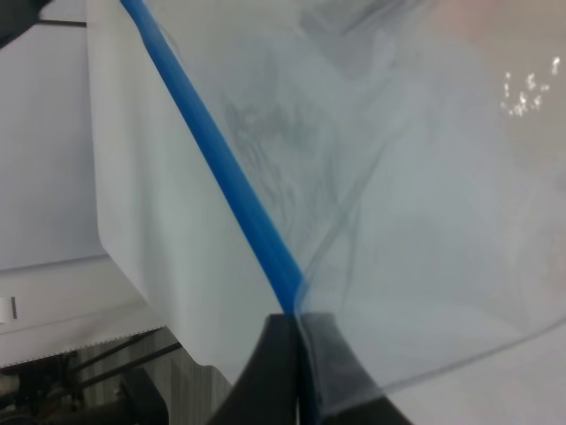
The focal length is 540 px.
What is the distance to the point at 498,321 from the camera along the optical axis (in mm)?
265

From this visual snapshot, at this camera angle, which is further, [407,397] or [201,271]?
[201,271]

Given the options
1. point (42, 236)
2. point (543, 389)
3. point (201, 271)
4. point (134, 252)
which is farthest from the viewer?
point (42, 236)

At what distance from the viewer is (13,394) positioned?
116.38 inches

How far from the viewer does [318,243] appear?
37.0 centimetres

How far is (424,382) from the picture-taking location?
30.6 centimetres

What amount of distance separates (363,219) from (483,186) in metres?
0.085

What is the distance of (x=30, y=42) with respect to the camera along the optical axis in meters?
0.801

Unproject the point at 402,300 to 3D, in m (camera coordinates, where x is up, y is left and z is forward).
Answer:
(-0.051, -0.068, 0.313)

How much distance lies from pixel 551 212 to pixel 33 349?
1.727 meters

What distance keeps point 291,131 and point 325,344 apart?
0.996 feet

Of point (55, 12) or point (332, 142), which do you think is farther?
point (55, 12)

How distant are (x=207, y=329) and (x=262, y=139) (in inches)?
9.32

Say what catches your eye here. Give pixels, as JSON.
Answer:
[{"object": "zip strip", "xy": [216, 169]}]

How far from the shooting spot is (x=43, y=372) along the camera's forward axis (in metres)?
3.002

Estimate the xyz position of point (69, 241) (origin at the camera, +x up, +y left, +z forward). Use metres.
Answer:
(-0.052, 0.398, 1.001)

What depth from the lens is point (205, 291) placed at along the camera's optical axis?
0.552 meters

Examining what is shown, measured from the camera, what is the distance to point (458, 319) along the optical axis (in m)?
0.283
